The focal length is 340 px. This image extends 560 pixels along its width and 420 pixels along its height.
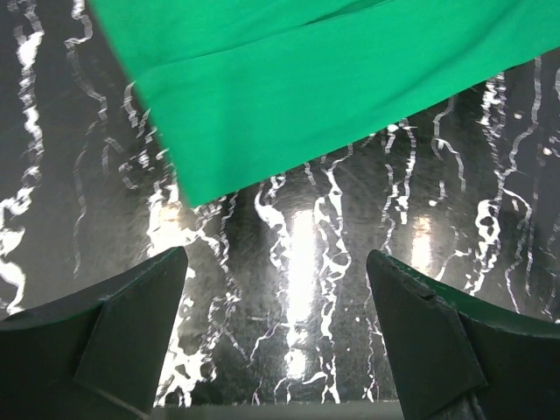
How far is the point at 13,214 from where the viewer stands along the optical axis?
277 mm

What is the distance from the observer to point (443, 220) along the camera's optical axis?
330 mm

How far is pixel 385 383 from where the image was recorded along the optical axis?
0.33 metres

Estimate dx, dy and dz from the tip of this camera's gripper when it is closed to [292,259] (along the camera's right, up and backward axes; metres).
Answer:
(0.012, -0.023, -0.162)

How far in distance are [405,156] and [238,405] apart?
27.9 centimetres

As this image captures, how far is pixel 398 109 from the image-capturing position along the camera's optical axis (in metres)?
0.32

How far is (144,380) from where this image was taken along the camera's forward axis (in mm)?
106

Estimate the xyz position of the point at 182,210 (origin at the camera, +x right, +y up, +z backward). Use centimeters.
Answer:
(-8.6, 0.2, -29.6)

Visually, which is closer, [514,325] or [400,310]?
[514,325]

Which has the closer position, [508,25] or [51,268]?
[51,268]

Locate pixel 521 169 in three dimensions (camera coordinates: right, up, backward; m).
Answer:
(0.243, 0.044, -0.340)

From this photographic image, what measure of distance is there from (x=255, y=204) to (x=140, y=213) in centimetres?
9.9

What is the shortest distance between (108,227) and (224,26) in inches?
7.77

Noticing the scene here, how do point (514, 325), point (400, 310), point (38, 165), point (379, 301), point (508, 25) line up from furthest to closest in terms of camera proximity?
point (508, 25) > point (38, 165) > point (379, 301) > point (400, 310) > point (514, 325)

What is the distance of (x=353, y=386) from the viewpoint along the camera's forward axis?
324mm

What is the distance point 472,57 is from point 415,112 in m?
0.07

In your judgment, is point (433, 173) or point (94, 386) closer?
point (94, 386)

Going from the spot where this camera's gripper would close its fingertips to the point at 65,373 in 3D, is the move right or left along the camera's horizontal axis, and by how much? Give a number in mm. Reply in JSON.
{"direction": "left", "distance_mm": 41}

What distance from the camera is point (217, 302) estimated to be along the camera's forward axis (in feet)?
1.00

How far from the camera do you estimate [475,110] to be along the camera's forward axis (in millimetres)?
331

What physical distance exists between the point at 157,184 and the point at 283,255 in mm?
128

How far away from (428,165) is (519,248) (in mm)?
131

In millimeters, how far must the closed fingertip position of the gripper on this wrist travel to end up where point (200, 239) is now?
165

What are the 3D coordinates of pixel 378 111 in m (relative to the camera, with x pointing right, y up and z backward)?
(0.089, 0.094, -0.313)

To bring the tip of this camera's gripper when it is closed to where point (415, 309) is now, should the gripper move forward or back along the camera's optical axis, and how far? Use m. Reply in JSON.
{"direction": "back", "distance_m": 0.048}

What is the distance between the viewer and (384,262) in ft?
0.43

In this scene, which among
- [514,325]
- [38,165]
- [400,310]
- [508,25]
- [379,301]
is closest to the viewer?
[514,325]
